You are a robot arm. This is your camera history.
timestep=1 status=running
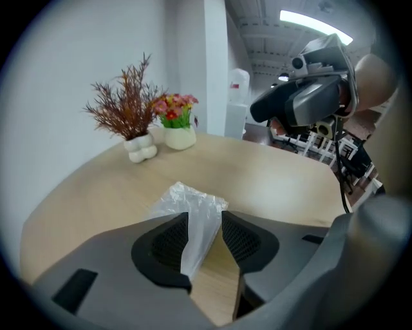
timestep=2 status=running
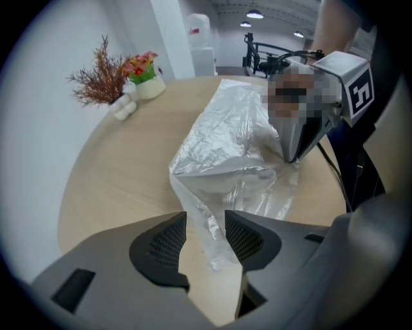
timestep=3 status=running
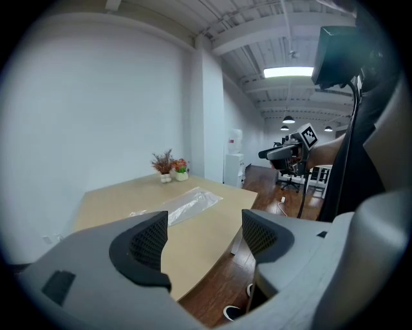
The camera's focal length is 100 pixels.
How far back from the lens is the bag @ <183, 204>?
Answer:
about 0.530 m
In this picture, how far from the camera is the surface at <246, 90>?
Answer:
about 2.620 m
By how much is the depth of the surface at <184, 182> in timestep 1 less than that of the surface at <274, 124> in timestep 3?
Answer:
4.248 m
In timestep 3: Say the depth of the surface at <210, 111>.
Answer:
about 1.331 m
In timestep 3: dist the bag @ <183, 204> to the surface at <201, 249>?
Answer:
about 0.288 m
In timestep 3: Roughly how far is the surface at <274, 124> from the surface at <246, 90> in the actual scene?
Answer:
about 3.076 m
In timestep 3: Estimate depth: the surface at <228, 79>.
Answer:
about 2.077 m
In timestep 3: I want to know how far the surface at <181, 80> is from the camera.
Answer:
about 1.155 m
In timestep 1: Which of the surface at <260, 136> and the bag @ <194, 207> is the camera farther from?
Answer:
the surface at <260, 136>
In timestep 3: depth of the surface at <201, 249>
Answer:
about 0.270 m
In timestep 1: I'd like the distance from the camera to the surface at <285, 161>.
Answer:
about 0.275 m
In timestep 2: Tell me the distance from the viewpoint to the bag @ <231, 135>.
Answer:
about 0.157 m
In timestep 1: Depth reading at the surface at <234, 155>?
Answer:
about 0.306 m
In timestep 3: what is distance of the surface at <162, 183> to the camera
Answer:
about 0.805 m
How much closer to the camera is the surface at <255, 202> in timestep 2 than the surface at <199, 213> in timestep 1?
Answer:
0.035 m
